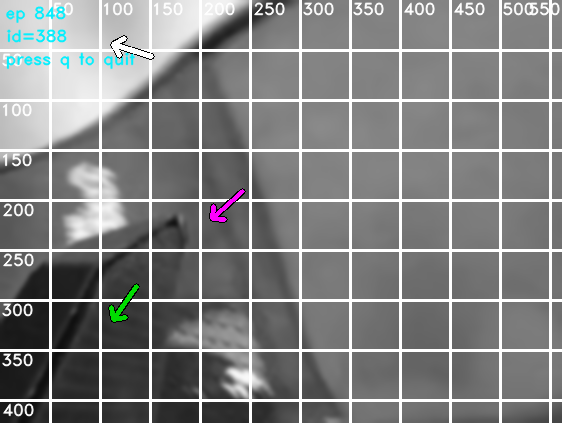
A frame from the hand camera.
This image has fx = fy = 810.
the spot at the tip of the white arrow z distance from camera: 0.262 m.
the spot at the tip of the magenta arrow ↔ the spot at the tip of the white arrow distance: 0.092 m.
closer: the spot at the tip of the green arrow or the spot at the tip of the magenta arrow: The spot at the tip of the green arrow.
